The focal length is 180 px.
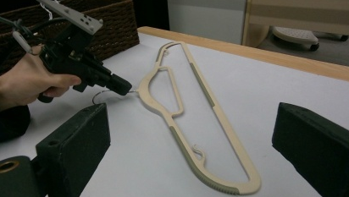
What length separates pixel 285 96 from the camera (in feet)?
0.982

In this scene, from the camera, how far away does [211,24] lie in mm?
1525

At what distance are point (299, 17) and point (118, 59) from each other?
1.246 metres

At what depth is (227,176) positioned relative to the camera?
0.209 metres

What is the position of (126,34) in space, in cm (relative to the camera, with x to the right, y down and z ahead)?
(-12.9, -17.3, 49.5)

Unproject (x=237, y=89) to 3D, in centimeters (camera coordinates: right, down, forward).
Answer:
(11.2, -1.7, 32.7)

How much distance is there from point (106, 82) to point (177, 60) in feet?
0.601

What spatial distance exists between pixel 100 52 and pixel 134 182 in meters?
0.352

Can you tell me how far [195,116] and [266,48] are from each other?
1.700 m

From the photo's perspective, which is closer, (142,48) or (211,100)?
(211,100)

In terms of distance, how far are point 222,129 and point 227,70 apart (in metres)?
0.159

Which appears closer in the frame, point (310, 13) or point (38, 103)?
point (38, 103)

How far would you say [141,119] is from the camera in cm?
29.6

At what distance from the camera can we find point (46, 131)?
297 mm

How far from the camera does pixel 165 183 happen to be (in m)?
0.211

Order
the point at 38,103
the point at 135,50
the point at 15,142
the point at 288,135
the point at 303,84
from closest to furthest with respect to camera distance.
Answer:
the point at 288,135 < the point at 15,142 < the point at 303,84 < the point at 38,103 < the point at 135,50

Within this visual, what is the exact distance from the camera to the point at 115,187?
0.697 feet

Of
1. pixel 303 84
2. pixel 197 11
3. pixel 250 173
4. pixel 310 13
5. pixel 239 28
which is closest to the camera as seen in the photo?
pixel 250 173

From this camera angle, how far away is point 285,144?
8.8 centimetres

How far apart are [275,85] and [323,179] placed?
28.6 centimetres

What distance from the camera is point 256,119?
0.270 metres

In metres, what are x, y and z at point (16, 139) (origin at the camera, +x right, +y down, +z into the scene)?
(-0.251, 0.066, 0.290)

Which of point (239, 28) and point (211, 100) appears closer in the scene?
point (211, 100)
